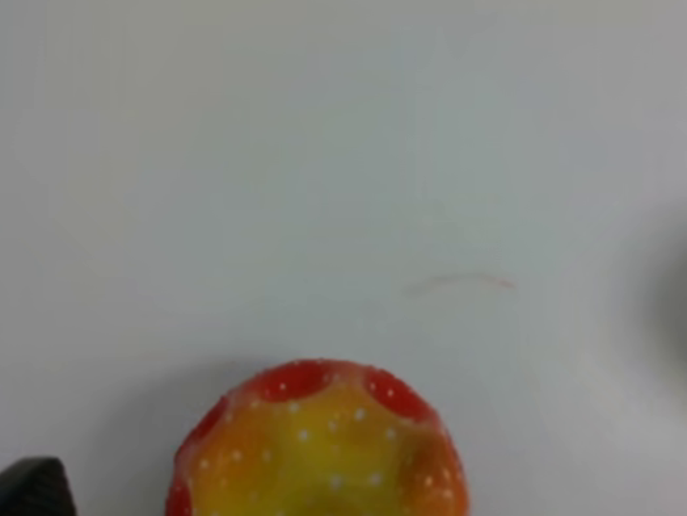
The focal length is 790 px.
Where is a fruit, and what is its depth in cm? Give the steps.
Position in the image: (319, 466)
Opposite edges: (175, 465), (460, 465)
Apparent size = 460 - 175 = 285 px
Actual size ≈ 5.9 cm
Distance = focal length * actual size / apparent size = 790 * 5.9 / 285 = 16.4 cm
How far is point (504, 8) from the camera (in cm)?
23.9
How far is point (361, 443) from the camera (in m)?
0.153
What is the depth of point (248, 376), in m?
0.210
